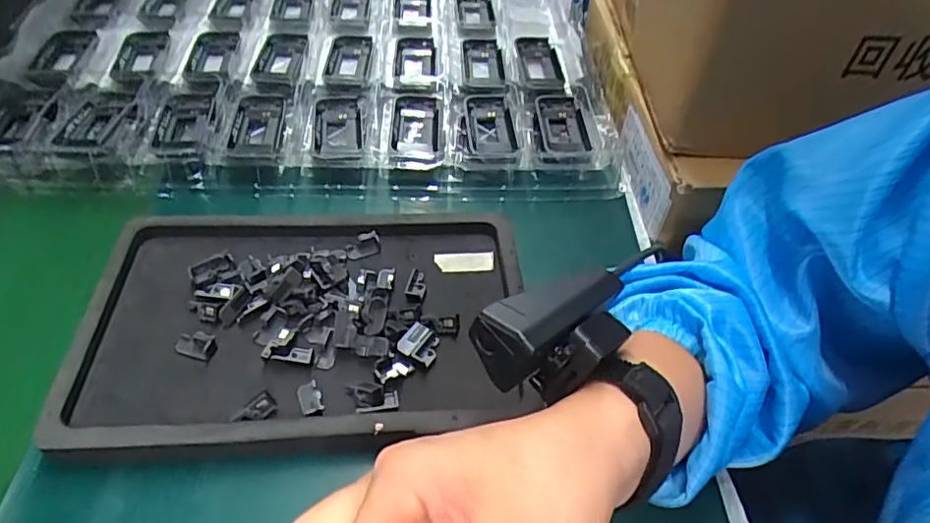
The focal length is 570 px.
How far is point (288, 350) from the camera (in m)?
0.316
